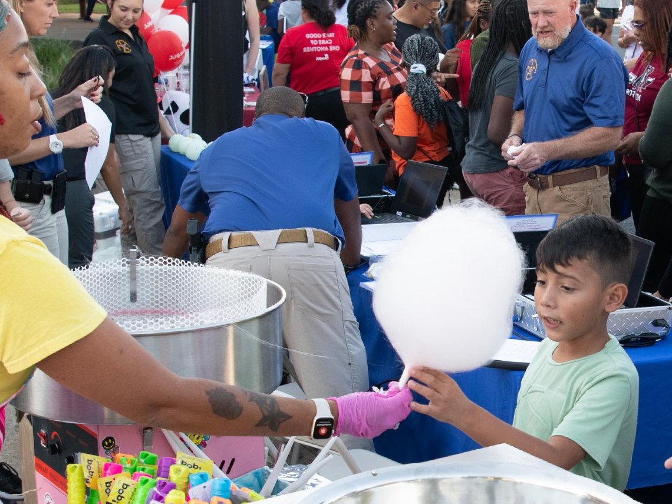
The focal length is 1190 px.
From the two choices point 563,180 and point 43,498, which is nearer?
point 43,498

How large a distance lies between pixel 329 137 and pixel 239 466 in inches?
72.3

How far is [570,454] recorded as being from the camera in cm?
245

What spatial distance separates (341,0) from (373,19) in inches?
151

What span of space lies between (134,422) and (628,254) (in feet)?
4.37

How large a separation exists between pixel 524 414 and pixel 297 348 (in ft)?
5.65

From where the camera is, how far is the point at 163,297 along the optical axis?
9.17 ft

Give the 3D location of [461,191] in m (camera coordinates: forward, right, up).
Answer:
(8.53, 0.91, 0.44)

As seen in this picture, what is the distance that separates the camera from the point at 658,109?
16.9ft

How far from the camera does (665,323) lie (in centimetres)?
376

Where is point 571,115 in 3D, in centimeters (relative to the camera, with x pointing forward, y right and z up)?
(538, 108, 62)

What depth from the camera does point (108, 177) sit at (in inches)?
269

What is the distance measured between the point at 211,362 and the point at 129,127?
4.70 metres

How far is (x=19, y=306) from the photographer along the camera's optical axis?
1731mm

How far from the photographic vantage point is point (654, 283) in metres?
5.60

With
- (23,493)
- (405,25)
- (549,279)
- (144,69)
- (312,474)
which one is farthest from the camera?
(405,25)

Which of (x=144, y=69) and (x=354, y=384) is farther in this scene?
(x=144, y=69)

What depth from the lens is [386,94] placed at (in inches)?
279

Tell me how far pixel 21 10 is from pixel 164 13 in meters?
3.79

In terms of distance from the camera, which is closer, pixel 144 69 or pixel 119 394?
pixel 119 394

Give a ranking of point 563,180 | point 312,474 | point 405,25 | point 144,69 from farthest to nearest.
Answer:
1. point 405,25
2. point 144,69
3. point 563,180
4. point 312,474

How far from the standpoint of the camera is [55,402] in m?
2.29

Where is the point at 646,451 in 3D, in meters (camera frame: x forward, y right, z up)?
(3.68, 0.99, -0.64)
